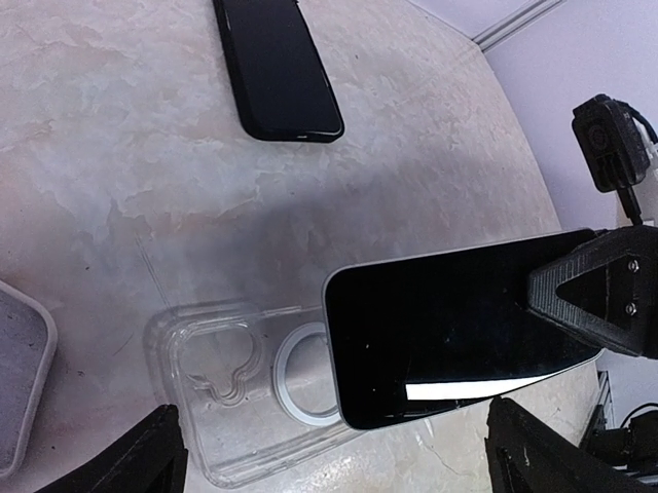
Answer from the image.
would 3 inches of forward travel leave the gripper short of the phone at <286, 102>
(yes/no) Yes
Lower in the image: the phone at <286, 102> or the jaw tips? The jaw tips
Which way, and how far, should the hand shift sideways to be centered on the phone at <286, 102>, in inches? Left: 1.1 inches
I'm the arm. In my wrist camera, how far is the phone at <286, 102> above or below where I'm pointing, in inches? Up: 2.9 inches
